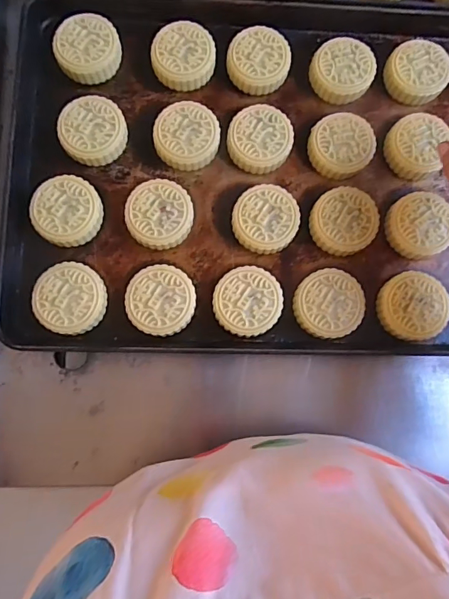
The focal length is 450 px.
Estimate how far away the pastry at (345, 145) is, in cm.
50.5
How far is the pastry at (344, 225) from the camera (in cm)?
48.9
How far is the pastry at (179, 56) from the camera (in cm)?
50.8
